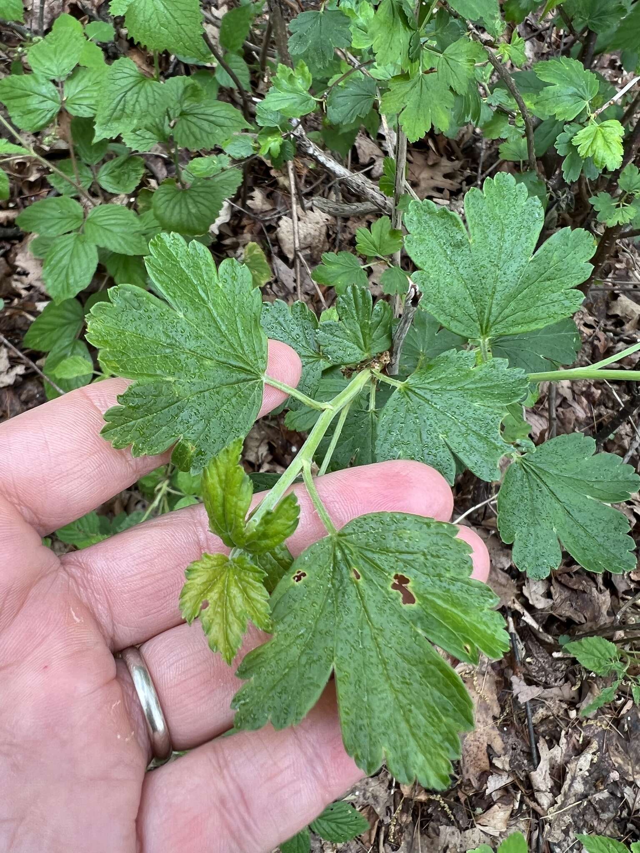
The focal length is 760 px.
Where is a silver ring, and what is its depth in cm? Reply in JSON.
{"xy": [148, 703], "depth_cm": 15.1}
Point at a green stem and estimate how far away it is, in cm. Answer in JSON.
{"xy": [312, 443], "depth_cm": 13.8}
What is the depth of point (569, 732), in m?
0.225
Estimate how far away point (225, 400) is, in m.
0.138
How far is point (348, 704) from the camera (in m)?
0.126
